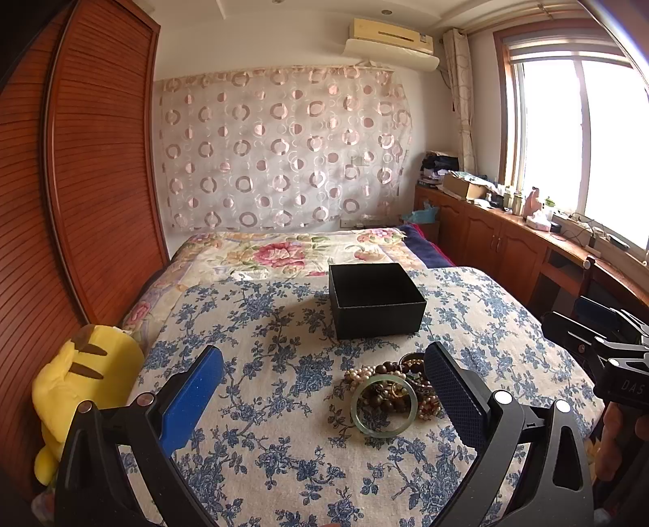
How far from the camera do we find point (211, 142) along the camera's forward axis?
174.8 centimetres

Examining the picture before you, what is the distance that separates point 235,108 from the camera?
64.99 inches

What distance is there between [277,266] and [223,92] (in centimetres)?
167.3

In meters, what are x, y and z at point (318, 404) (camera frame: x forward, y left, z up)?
(0.255, 0.007, -0.144)

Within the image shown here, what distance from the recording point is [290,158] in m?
1.955

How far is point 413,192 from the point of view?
225.6 cm

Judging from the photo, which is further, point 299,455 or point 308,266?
point 308,266

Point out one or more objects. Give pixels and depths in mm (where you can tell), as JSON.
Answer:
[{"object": "flowered quilt", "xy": [292, 251], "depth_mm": 1322}, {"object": "yellow plush toy", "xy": [81, 389]}, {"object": "pale green jade bangle", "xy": [383, 405]}, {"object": "wooden wardrobe", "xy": [81, 182]}]

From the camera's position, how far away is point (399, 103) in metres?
1.827

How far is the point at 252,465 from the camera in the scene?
0.599 feet

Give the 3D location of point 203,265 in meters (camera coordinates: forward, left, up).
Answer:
(1.106, 0.585, 0.052)

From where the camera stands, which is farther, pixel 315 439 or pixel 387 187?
pixel 387 187

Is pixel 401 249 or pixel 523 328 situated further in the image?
pixel 401 249

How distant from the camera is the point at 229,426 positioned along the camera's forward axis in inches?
8.69

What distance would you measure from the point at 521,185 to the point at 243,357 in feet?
7.561

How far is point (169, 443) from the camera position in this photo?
0.055 metres

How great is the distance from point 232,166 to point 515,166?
2.413 m

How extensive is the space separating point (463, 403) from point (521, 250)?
1559 mm
